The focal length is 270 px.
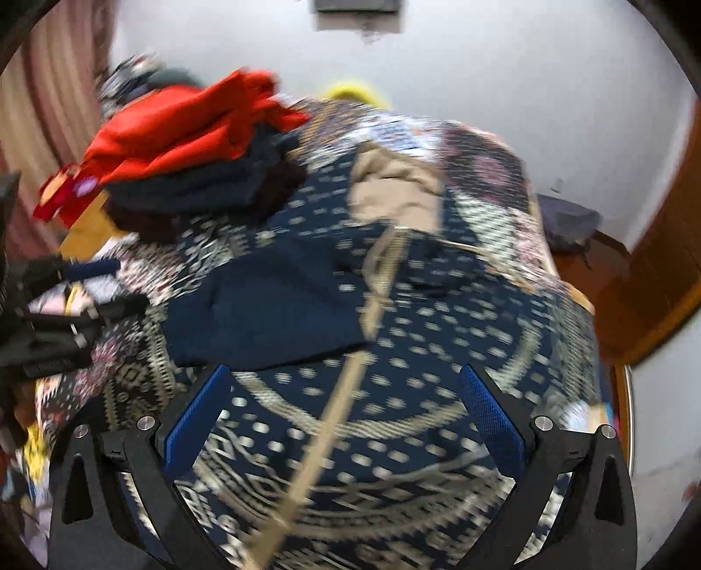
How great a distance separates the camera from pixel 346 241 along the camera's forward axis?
28.9cm

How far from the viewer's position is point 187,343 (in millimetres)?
235

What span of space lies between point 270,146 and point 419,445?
1.059ft

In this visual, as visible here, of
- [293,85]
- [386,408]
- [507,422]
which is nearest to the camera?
[507,422]

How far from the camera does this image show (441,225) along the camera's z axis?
335 mm

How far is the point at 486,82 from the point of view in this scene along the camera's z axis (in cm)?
79.6

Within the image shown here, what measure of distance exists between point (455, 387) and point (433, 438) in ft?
0.20

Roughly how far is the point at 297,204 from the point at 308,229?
3.6 centimetres

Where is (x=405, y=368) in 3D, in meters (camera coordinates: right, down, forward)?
(0.058, 0.068, 0.232)

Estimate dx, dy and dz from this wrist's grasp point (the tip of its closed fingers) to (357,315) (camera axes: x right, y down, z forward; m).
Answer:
(0.015, -0.012, 0.144)

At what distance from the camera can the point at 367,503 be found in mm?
129

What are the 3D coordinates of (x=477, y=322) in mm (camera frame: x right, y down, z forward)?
(143, 32, 256)

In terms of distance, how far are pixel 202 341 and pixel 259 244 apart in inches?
4.75

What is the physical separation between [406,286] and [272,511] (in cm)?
25.1

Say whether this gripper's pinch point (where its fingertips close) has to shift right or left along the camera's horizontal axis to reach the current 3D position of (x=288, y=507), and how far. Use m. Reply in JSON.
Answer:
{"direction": "left", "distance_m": 0.035}

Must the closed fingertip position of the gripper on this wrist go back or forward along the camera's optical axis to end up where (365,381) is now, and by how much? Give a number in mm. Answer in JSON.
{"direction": "forward", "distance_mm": 93}

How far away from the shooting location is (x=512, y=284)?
0.28 meters

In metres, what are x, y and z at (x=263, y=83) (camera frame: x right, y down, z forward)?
(-0.092, -0.249, 0.243)

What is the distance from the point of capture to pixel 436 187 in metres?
0.40

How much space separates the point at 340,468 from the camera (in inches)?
6.02

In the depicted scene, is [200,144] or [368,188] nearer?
[200,144]

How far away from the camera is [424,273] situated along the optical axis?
0.943 ft

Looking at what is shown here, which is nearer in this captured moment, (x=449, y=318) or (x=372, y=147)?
(x=449, y=318)

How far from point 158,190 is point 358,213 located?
0.816 ft

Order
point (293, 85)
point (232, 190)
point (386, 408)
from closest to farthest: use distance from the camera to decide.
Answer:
point (386, 408) < point (232, 190) < point (293, 85)

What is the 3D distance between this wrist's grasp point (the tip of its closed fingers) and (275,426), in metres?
0.10

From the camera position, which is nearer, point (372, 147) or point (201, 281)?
point (201, 281)
